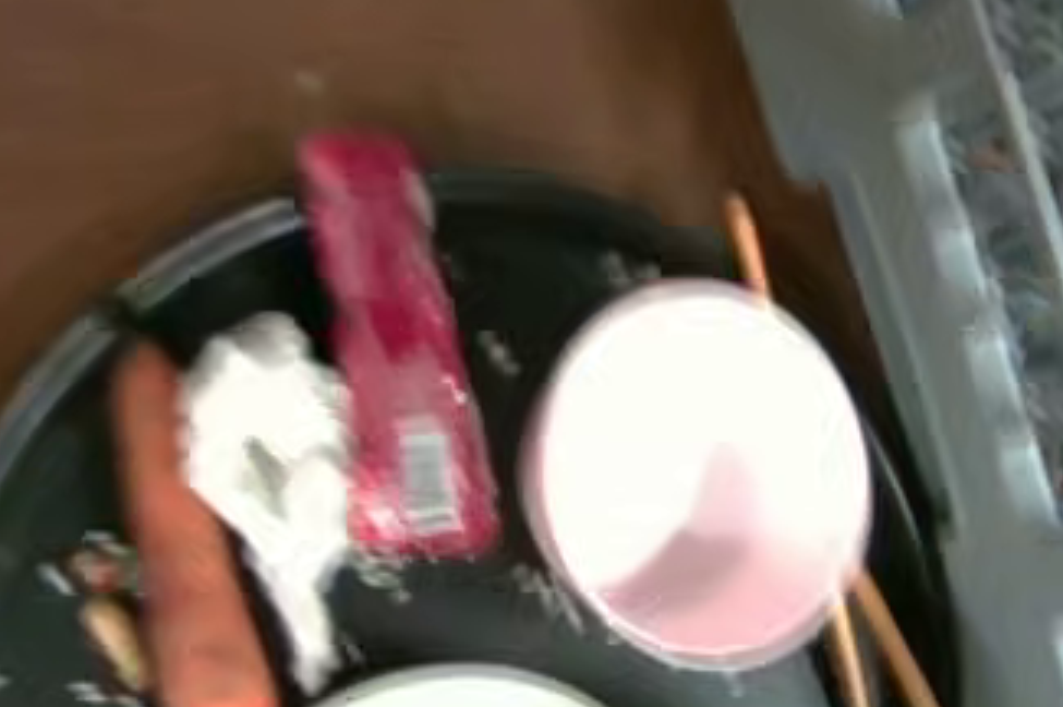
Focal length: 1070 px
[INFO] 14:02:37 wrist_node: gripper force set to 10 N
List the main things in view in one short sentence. There is a round tray holding a dark pink packet, a crumpled white item, a long orange-red object, a pale pink cup or bowl, thin wooden sticks and part of another white-looking round container.
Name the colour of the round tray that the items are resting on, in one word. Black
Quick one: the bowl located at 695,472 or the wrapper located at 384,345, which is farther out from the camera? the bowl
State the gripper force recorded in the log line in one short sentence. The gripper force was set to 10 N.
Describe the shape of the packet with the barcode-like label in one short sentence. It is long, narrow and roughly rectangular.
